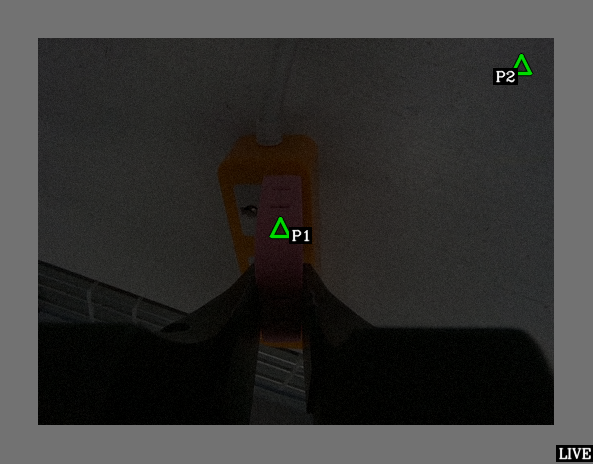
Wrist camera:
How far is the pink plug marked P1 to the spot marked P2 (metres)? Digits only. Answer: 0.131
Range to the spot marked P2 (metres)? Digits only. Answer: 0.138
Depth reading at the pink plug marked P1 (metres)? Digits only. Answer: 0.112
